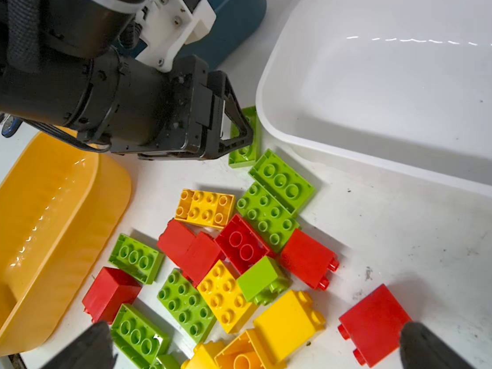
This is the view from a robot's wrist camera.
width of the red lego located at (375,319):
0.038m
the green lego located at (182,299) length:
0.065m
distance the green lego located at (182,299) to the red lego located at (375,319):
0.173m
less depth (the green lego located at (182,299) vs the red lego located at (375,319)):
the red lego
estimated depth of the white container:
0.248m
